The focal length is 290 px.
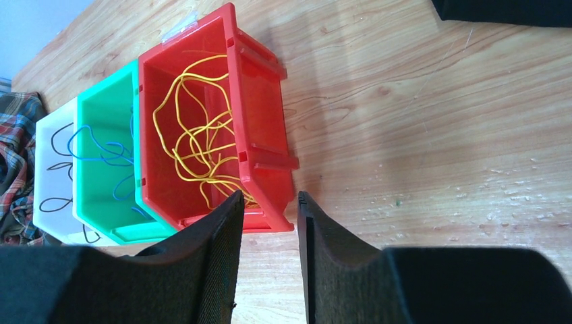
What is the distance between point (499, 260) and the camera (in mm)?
33

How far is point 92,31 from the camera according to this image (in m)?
0.506

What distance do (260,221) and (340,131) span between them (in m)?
0.101

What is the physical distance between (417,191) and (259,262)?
159mm

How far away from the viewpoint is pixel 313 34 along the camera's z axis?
270 millimetres

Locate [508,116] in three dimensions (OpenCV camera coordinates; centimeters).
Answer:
(14.7, -2.9, 18.8)

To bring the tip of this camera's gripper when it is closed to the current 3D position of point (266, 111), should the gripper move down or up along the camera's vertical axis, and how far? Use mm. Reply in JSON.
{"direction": "up", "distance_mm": 61}

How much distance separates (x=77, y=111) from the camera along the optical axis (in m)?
0.337

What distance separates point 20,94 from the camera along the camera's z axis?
0.590 meters

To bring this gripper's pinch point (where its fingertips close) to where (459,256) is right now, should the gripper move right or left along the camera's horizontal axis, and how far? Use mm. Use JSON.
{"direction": "right", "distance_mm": 26}

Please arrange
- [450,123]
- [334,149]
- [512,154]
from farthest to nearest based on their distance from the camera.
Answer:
[334,149], [450,123], [512,154]

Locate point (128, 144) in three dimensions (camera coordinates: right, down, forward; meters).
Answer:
(-0.198, -0.020, 0.369)

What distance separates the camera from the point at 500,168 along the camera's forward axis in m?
0.187

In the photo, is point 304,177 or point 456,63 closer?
point 456,63

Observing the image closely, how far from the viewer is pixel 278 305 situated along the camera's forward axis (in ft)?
0.867

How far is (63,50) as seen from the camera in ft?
1.852

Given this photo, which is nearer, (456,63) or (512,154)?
(512,154)

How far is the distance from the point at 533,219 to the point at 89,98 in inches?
16.51

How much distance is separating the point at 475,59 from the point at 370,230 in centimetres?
14.4

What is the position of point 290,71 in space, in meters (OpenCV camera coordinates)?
(0.007, -0.085, 0.280)

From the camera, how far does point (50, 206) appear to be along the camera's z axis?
387 millimetres

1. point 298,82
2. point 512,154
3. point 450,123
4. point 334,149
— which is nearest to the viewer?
point 512,154

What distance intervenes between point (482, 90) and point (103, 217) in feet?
1.255

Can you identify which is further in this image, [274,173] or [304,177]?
[304,177]

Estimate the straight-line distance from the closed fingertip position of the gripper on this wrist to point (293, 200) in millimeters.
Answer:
118

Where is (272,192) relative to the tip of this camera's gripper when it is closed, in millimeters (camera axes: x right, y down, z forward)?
(-3, 5, 71)

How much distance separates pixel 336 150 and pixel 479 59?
12.0cm
